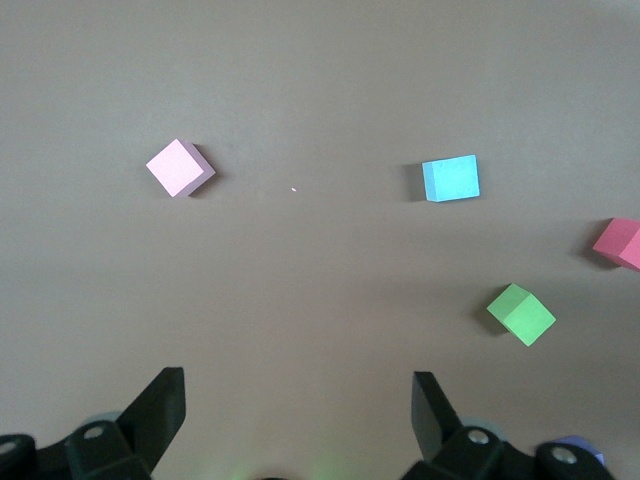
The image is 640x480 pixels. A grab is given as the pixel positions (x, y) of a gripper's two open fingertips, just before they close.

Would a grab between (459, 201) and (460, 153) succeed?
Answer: Yes

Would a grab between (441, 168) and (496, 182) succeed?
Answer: No

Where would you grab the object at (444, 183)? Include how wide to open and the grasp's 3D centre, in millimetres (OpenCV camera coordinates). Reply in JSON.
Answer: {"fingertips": [[453, 204], [454, 151]], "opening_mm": 80, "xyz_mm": [197, -100, 582]}

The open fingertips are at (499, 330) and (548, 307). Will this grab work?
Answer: Yes

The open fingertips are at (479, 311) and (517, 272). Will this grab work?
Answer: No

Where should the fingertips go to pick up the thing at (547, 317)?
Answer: [[492, 325], [545, 300]]

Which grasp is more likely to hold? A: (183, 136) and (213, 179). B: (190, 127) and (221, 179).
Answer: A

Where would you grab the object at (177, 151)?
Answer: [[184, 139], [185, 198]]

